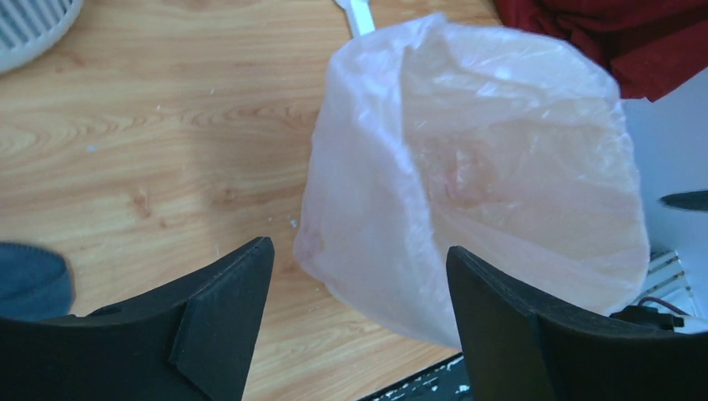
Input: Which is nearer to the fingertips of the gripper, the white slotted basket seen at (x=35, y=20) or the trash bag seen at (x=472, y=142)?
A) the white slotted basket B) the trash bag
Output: B
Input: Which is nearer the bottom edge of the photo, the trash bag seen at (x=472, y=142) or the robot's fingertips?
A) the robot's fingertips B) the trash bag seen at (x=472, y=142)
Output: A
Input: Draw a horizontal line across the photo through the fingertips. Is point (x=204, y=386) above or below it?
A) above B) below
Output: B
